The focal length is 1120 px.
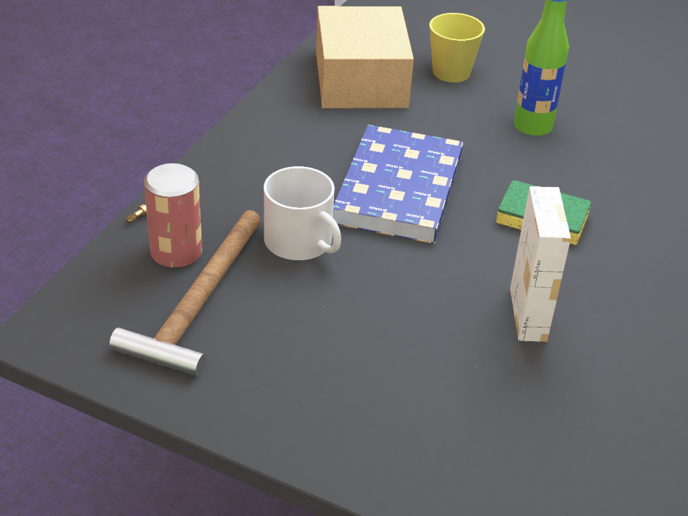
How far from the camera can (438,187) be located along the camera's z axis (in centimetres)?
153.7

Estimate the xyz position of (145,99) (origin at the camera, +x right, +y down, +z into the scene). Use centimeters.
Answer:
(-51.9, -41.5, 293.4)

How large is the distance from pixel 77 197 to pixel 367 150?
1205 mm

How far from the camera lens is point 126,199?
261.2 cm

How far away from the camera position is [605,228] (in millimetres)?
1527

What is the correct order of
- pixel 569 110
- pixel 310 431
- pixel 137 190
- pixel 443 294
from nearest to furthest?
pixel 310 431 < pixel 443 294 < pixel 569 110 < pixel 137 190

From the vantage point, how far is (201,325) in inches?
53.24

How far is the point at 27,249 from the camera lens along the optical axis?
96.95 inches

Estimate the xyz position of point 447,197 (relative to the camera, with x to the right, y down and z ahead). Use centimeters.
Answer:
(14.2, -8.3, 154.2)

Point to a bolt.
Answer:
(137, 213)

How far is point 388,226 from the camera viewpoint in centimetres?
149.1

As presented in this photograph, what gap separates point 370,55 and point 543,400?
0.64 metres

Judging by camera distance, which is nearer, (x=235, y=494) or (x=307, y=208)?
(x=307, y=208)

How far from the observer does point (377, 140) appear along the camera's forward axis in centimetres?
161.6

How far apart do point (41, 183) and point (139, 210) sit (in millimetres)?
1234

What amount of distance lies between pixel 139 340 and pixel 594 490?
0.53 meters

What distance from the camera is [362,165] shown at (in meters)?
1.57

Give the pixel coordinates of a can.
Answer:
[173,215]

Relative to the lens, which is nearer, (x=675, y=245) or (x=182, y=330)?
(x=182, y=330)
